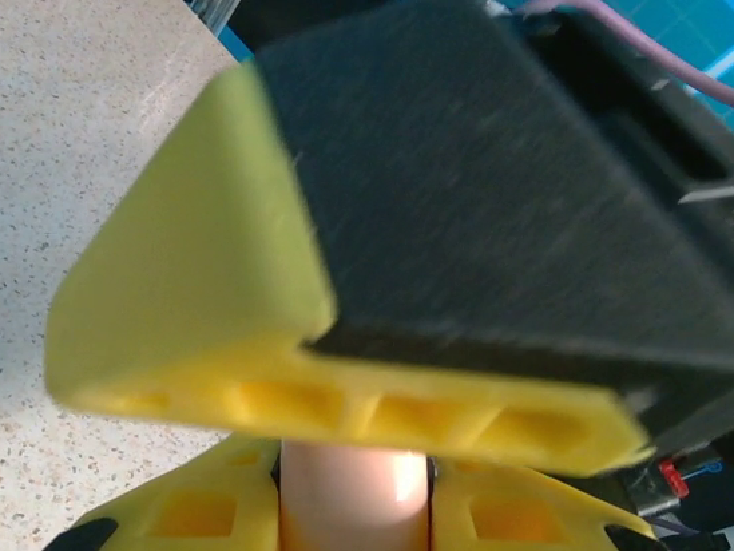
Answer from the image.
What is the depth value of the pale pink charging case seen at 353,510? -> 63 millimetres
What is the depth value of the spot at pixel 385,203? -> 43 millimetres
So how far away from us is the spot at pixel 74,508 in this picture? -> 251 millimetres
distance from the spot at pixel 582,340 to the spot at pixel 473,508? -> 40 millimetres
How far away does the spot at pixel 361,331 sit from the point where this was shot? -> 36 millimetres
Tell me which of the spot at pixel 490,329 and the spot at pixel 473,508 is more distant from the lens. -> the spot at pixel 473,508
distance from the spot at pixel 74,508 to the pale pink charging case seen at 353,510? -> 252 millimetres
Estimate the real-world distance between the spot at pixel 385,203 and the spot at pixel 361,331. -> 12 millimetres
